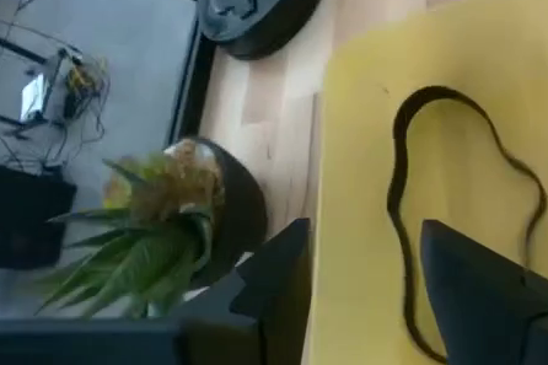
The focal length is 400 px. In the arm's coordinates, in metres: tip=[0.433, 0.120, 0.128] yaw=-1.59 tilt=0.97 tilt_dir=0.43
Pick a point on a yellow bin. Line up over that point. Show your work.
Yellow bin: at (528, 46)
Spot straight below the gripper: (478, 297)
Error right in the image ≈ 0.053 m
Error up in the image ≈ 0.112 m
Image right, in the arm's axes = (cos(yaw), sin(yaw)) = (cos(-1.59), sin(-1.59)) = (-0.019, -1.000)
Image up, in the arm's axes = (-sin(yaw), cos(yaw)) = (1.000, -0.019)
Move = error right · image right + error up · image up = 0.053 · (-0.019, -1.000) + 0.112 · (1.000, -0.019) = (0.111, -0.055) m
Goal = tip + move = (0.433, 0.120) + (0.111, -0.055) = (0.544, 0.065) m
Length of the move = √(0.111² + (-0.055)²) = 0.124 m
Lined up before moving (within 0.02 m)? 0.124 ≥ 0.02, so no
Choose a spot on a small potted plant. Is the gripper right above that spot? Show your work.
Small potted plant: at (133, 266)
Spot straight below the gripper: (478, 297)
Error right in the image ≈ -0.135 m
Error up in the image ≈ 0.013 m
Image right, in the arm's axes = (cos(yaw), sin(yaw)) = (cos(-1.59), sin(-1.59)) = (-0.019, -1.000)
Image up, in the arm's axes = (-sin(yaw), cos(yaw)) = (1.000, -0.019)
Move = error right · image right + error up · image up = -0.135 · (-0.019, -1.000) + 0.013 · (1.000, -0.019) = (0.016, 0.135) m
Goal = tip + move = (0.433, 0.120) + (0.016, 0.135) = (0.449, 0.255) m
Length of the move = √(0.016² + 0.135²) = 0.136 m
Lined up (within 0.02 m)? 0.136 ≥ 0.02, so no
